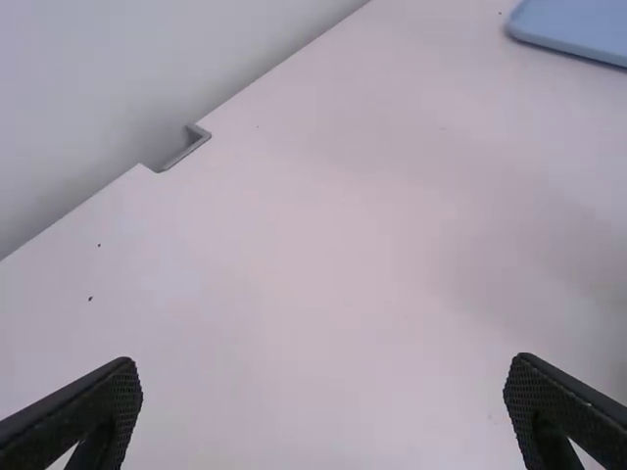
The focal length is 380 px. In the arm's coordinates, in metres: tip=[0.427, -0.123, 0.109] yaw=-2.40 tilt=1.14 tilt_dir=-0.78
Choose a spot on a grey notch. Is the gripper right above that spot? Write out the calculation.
Grey notch: pixel (191, 148)
Where the gripper would land: (350, 467)
Gap right in the image ≈ -0.138 m
Gap up in the image ≈ 0.265 m
Image right, in the arm's axes = (cos(yaw), sin(yaw)) = (cos(-2.40), sin(-2.40)) = (-0.737, -0.675)
Image up, in the arm's axes = (-sin(yaw), cos(yaw)) = (0.675, -0.737)
Move = gap right * image right + gap up * image up = -0.138 * (-0.737, -0.675) + 0.265 * (0.675, -0.737) = (0.281, -0.102) m
New position = tip + move = (0.427, -0.123) + (0.281, -0.102) = (0.708, -0.225) m
Length of the move = sqrt(0.281^2 + (-0.102)^2) = 0.299 m
Lined up (within 0.02 m)? 0.299 >= 0.02, so no
